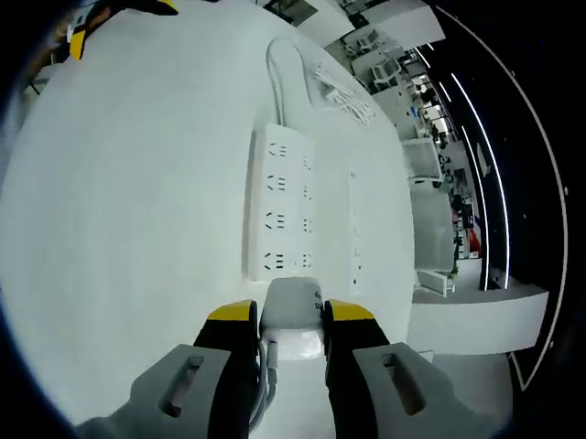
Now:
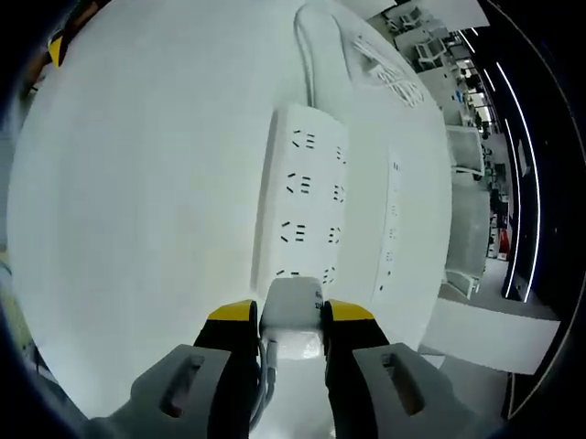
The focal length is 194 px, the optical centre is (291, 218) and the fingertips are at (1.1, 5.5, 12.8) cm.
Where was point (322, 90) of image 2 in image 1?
[289, 112]
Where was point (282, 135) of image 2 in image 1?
[261, 148]
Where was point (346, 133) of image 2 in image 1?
[310, 146]
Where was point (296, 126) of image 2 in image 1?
[271, 140]
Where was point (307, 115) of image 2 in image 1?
[280, 131]
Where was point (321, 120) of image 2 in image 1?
[291, 135]
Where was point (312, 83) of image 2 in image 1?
[281, 107]
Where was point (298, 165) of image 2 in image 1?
[274, 169]
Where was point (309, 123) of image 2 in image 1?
[281, 137]
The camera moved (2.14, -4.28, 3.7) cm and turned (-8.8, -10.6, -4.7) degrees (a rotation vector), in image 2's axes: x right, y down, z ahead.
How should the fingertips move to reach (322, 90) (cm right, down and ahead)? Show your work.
Match in image 1: (289, 112)
Lens distortion: too large to triangulate
Estimated depth: about 22.3 cm
Right of the camera: about 4.4 cm
Down from the camera: about -17.8 cm
Offset = (right, down, depth) - fingertips = (4.4, -17.8, 22.3) - (1.1, 5.5, 12.8) = (3.3, -23.3, 9.5) cm
If I closed now, would that point be between the fingertips? no
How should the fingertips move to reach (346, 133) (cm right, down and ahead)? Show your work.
Match in image 1: (310, 146)
Lens distortion: too large to triangulate
Estimated depth: about 21.5 cm
Right of the camera: about 6.8 cm
Down from the camera: about -10.4 cm
Offset = (right, down, depth) - fingertips = (6.8, -10.4, 21.5) - (1.1, 5.5, 12.8) = (5.7, -15.9, 8.7) cm
If I closed now, would that point be between the fingertips? no
